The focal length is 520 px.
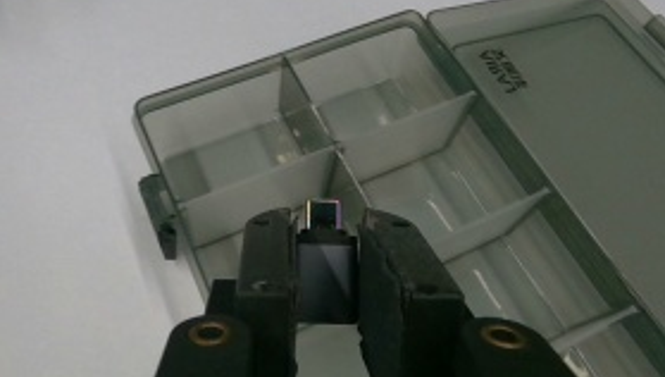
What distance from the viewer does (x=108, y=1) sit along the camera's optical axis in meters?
0.273

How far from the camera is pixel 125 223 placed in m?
0.216

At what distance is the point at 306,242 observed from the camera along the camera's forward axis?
0.094 meters

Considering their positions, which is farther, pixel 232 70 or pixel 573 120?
pixel 573 120

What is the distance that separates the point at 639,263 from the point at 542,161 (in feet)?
0.193

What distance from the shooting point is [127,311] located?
199mm

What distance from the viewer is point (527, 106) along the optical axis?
262mm

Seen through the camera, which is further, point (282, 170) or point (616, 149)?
point (616, 149)

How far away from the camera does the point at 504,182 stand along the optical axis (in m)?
0.237

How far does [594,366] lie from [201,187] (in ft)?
0.573

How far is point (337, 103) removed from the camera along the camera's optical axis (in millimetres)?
256

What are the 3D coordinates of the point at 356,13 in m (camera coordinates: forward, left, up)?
(0.287, -0.012, 0.094)

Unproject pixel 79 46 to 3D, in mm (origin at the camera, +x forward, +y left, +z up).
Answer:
(257, 130, 73)

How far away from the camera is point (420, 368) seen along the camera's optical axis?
0.066 metres

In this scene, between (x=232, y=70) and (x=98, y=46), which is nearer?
(x=232, y=70)

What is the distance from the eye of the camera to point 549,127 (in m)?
0.259

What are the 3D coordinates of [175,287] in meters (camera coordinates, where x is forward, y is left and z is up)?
(0.206, 0.065, -0.041)

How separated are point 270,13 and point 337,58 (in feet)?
0.232

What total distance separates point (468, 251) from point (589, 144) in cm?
8.7

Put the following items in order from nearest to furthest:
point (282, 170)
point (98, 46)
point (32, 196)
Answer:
point (282, 170)
point (32, 196)
point (98, 46)

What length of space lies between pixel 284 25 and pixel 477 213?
5.46 inches

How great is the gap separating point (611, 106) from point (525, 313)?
0.393 feet

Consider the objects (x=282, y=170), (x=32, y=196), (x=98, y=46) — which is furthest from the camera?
(x=98, y=46)
